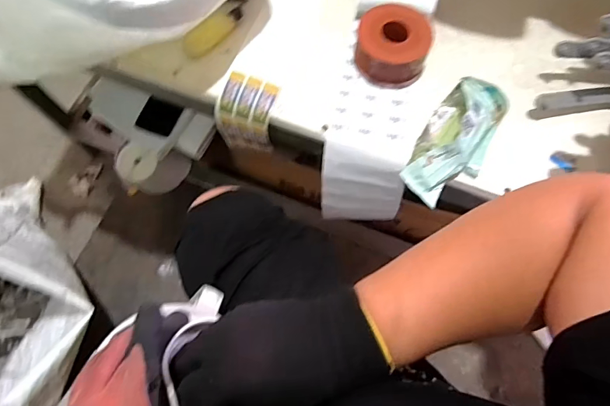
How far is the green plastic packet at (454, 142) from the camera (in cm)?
50.9
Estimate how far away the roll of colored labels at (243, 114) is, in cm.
59.6
